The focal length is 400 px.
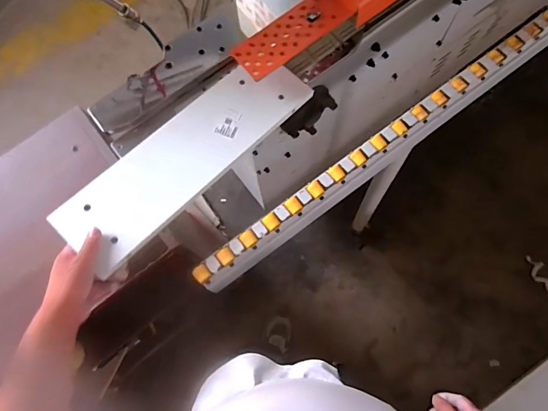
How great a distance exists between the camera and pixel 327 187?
0.715 metres

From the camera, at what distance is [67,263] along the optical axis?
0.586m

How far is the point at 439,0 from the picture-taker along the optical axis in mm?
893

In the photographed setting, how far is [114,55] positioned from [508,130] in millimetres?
1682

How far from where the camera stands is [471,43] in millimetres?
1351

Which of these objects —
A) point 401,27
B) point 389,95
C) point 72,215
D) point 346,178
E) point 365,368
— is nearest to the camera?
point 72,215

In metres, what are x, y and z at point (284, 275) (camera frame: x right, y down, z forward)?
(0.041, 0.274, 1.553)

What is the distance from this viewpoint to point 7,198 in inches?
28.99

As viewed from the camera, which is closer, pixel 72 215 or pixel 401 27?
pixel 72 215

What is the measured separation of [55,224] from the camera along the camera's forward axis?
635mm

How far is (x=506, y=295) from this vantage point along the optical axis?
1521mm

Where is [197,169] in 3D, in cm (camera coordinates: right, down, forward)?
(-12.9, -6.0, 67.2)

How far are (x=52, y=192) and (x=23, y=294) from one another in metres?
0.195

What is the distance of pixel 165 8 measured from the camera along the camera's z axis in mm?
1837

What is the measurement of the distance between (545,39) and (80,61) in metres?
1.748

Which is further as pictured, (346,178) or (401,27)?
(401,27)

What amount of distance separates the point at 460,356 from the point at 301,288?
65.3cm

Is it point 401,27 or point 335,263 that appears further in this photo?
point 335,263

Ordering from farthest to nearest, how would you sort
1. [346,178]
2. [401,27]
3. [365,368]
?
[365,368] > [401,27] > [346,178]

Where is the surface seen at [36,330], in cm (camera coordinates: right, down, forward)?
(-31.2, 16.4, 51.9)

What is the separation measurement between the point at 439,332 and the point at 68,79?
188.8 cm

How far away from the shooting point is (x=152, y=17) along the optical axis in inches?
71.98

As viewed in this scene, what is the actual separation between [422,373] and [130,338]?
103.0 cm
